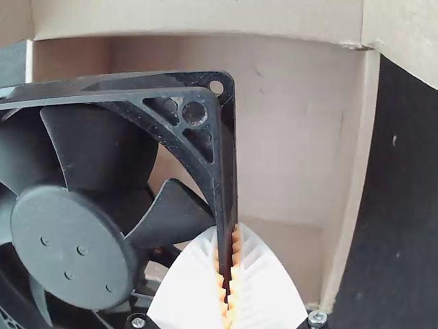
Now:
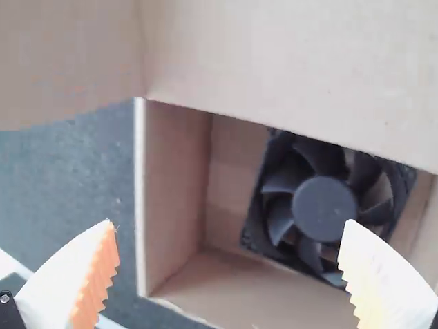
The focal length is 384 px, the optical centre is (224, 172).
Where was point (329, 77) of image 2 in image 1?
out of view
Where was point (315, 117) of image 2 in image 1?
[166, 8]
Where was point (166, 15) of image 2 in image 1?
out of view
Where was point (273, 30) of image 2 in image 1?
out of view
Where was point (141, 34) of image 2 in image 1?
out of view
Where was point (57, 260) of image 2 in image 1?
on the gripper
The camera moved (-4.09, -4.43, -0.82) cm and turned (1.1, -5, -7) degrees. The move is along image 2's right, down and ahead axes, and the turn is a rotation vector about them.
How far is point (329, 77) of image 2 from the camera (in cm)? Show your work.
Match in image 1: out of view, so can't triangulate
Depth: about 14.6 cm
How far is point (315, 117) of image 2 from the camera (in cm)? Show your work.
Match in image 1: (166, 8)
Lens distortion: too large to triangulate
Depth: about 15.4 cm
